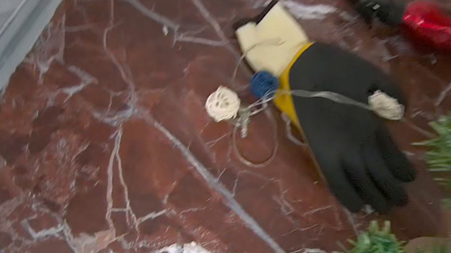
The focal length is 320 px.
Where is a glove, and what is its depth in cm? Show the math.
Pixel: (364, 166)
Edges: (276, 3), (406, 202)
Size in the image = √((406 - 276)² + (202 - 3)²) = 238 px
Real size ≈ 24.4 cm
Distance = focal length · real size / size in the image = 320 · 24.4 / 238 = 32.8 cm
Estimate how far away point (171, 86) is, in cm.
32.7
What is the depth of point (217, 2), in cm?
35.6
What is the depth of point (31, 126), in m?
0.291
